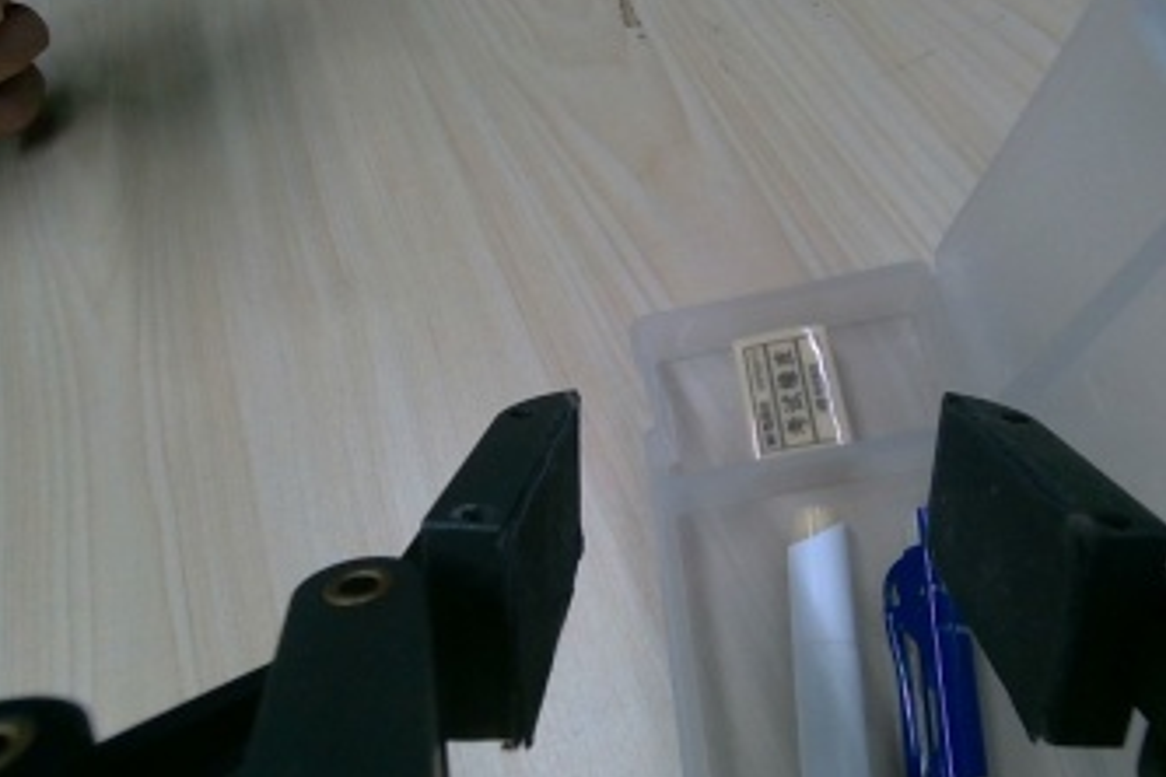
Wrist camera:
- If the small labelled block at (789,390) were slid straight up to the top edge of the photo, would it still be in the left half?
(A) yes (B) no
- B
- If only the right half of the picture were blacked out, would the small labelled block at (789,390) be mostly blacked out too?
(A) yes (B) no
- A
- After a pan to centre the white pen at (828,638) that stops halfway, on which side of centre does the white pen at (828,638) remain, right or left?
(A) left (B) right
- B
